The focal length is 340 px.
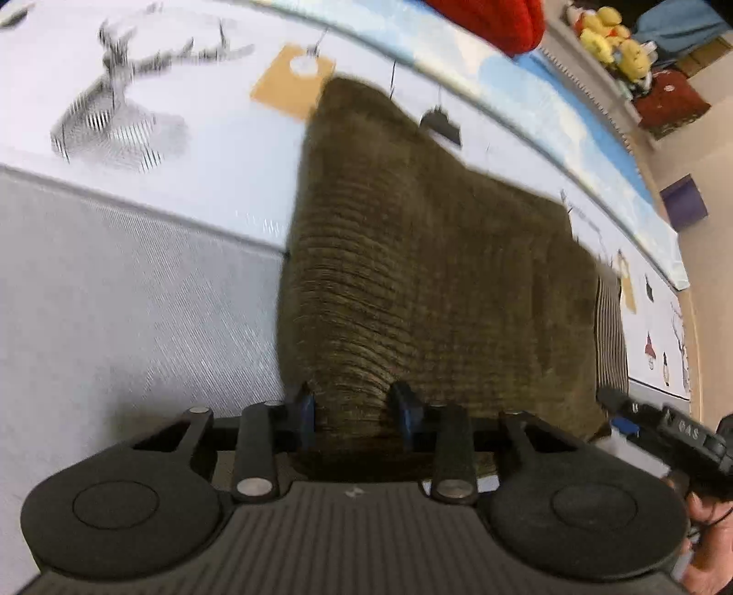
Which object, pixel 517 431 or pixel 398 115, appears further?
pixel 398 115

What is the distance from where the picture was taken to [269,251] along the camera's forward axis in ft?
0.735

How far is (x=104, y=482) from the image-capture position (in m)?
0.049

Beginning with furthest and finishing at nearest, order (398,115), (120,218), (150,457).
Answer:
(398,115) → (120,218) → (150,457)

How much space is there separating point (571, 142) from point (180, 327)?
75.5 cm

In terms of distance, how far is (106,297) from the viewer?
167 millimetres

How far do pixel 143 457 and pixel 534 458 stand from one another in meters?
0.089

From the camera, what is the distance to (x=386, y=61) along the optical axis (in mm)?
361

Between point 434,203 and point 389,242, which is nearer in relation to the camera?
point 389,242

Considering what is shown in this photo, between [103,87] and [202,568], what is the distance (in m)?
0.345

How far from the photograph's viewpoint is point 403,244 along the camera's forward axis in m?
0.192

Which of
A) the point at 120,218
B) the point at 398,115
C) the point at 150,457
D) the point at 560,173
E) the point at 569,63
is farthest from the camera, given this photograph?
the point at 569,63

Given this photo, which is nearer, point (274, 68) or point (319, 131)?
point (319, 131)

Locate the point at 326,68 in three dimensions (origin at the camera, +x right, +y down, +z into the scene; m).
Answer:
(-0.034, -0.254, 0.306)

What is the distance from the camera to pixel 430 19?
0.459 meters

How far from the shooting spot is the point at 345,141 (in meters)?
0.200

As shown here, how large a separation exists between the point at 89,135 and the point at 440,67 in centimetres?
44.7

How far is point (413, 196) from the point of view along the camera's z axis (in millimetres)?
209

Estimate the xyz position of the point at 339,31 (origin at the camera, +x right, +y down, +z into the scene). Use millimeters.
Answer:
(-24, -355, 342)

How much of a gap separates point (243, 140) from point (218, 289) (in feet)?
0.418

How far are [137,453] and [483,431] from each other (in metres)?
0.093

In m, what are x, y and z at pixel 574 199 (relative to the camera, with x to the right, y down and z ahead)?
(0.367, -0.175, 0.475)

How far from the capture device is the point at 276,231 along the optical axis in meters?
0.230
